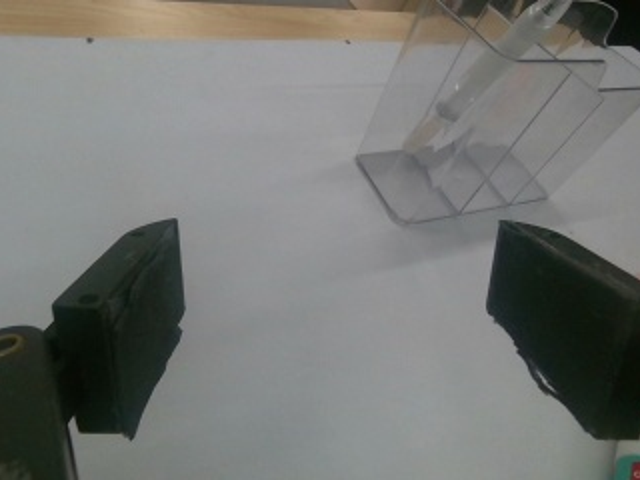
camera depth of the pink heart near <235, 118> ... not in this picture
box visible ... yes
